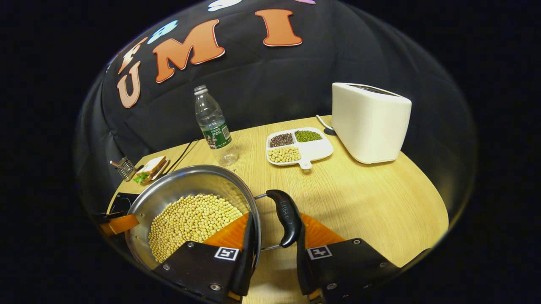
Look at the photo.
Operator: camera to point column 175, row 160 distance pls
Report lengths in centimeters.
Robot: 41.7 cm.
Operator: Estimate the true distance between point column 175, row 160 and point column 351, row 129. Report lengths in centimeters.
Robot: 55.7 cm.
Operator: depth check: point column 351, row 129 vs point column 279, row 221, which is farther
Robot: Point column 351, row 129.
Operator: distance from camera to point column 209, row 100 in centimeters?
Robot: 25.0 cm.
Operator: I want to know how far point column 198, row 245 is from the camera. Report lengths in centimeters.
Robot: 6.1 cm.
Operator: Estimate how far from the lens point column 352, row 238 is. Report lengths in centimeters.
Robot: 12.8 cm.
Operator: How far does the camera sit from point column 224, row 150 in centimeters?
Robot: 30.9 cm.
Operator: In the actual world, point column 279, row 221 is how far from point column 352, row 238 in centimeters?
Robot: 11.4 cm.
